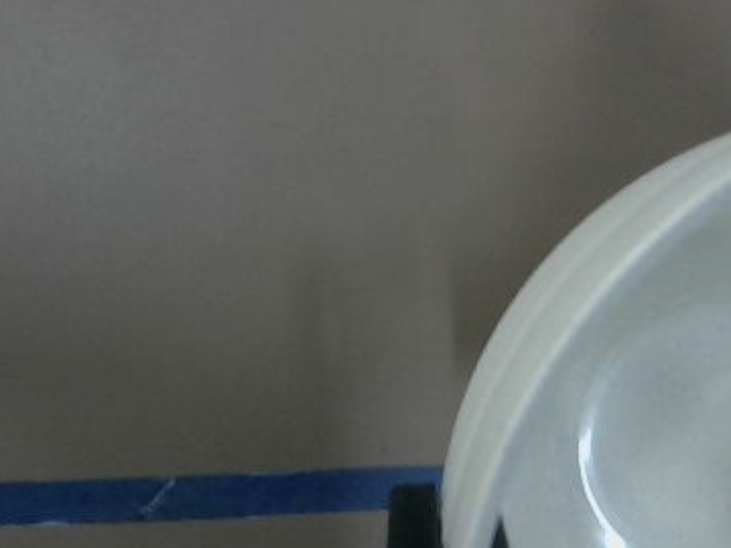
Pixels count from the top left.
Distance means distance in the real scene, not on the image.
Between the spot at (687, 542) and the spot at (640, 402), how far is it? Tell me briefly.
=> Looks like 3.2cm.
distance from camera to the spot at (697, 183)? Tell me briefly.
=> About 15.9cm from the camera.
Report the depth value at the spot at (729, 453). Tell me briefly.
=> It's 20.5cm away.
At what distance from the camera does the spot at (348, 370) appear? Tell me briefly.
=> Roughly 19.9cm.
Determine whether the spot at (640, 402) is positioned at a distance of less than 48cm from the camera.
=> yes
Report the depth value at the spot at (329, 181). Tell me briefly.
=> About 18.9cm from the camera.
